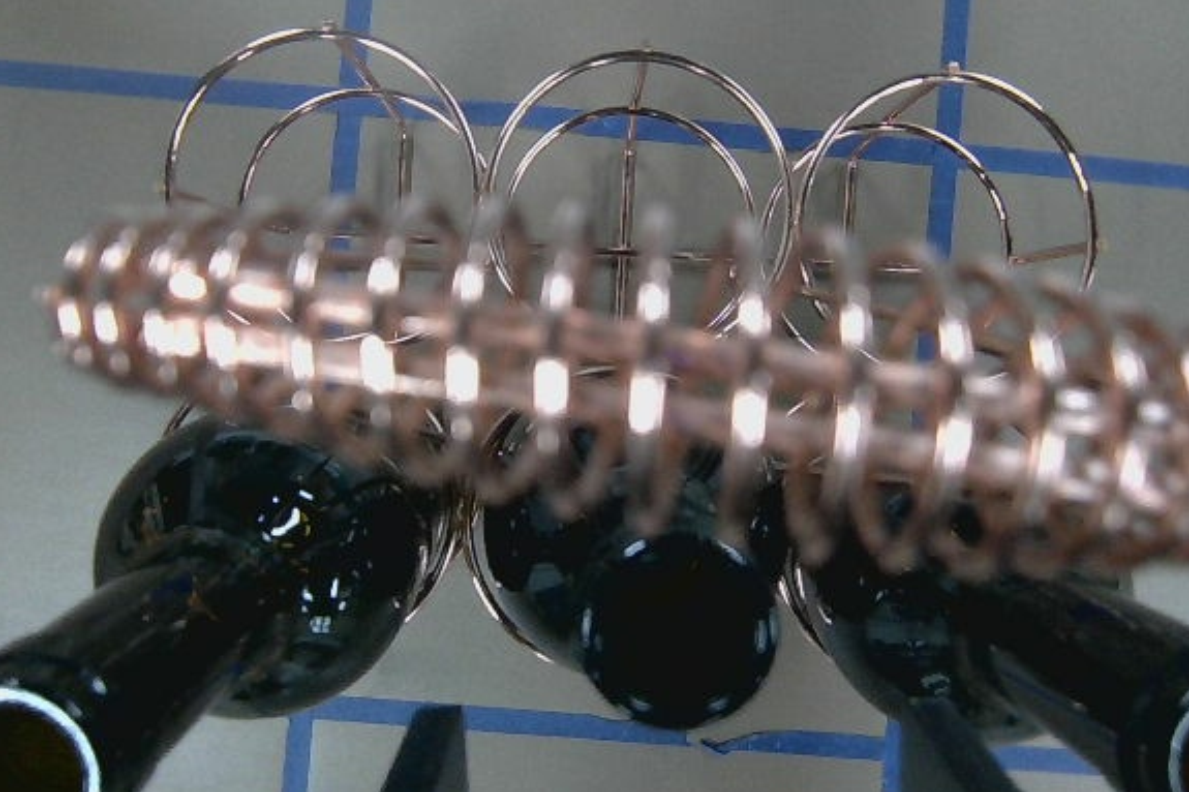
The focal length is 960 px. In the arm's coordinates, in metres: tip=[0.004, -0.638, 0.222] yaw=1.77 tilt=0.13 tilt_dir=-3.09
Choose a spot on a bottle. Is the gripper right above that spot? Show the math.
Bottle: pixel (261, 561)
Going straight down, the gripper lands at: (631, 559)
Gap right in the image ≈ -0.077 m
Gap up in the image ≈ 0.029 m
Image right, in the arm's axes = (cos(yaw), sin(yaw)) = (cos(1.77), sin(1.77)) = (-0.198, 0.980)
Image up, in the arm's axes = (-sin(yaw), cos(yaw)) = (-0.980, -0.198)
Move = gap right * image right + gap up * image up = -0.077 * (-0.198, 0.980) + 0.029 * (-0.980, -0.198) = (-0.013, -0.081) m
Goal = tip + move = (0.004, -0.638) + (-0.013, -0.081) = (-0.009, -0.719) m
Distance to move = sqrt((-0.013)^2 + (-0.081)^2) = 0.082 m
Lined up (within 0.02 m)? 0.082 >= 0.02, so no
